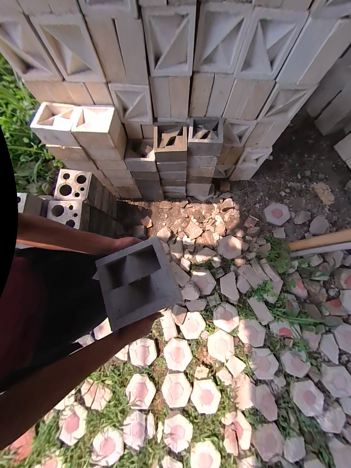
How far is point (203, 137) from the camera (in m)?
0.872
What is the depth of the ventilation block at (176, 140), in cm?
93.4
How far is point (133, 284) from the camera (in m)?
0.411
